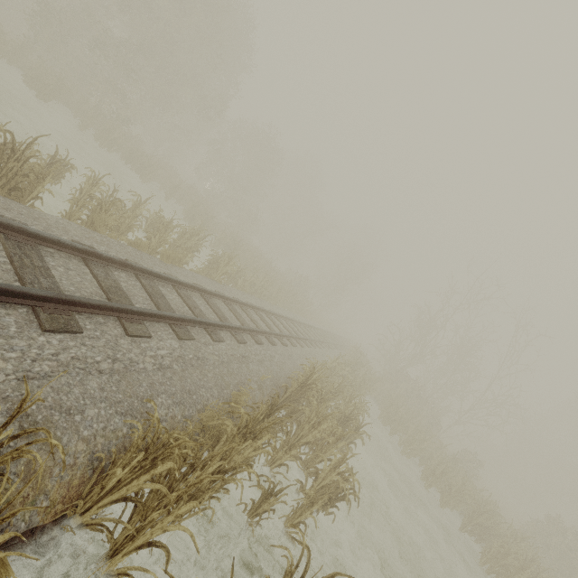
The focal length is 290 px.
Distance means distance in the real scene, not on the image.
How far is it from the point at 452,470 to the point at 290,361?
11756mm

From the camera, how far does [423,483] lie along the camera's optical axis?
14.5 m

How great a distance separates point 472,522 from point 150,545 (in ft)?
50.6

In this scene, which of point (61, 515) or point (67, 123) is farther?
point (67, 123)

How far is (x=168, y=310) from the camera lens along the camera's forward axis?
247 inches

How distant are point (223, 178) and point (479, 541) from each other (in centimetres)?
3470

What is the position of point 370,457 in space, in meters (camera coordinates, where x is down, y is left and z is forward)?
(7.02, -3.40, 12.04)

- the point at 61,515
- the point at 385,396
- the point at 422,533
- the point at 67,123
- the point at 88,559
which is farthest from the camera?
the point at 385,396

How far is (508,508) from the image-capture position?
97.6 ft

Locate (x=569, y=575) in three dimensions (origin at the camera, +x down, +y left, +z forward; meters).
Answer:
(16.93, -16.56, 17.06)

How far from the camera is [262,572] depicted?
450cm

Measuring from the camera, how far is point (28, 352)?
3.18 meters

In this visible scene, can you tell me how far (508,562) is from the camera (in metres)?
10.7

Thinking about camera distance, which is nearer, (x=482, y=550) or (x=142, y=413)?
(x=142, y=413)

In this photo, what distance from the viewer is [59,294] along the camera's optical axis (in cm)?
384

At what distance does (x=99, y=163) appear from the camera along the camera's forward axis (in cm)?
1580

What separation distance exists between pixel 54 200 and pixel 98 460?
8949 millimetres

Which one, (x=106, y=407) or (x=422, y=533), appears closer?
(x=106, y=407)

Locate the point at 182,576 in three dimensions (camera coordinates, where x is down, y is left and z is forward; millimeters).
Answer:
(3631, 1340, 3648)

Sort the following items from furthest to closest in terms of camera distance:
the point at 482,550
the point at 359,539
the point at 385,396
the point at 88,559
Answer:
the point at 385,396 > the point at 482,550 > the point at 359,539 > the point at 88,559

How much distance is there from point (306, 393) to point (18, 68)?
84.4 ft

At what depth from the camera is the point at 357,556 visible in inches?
256
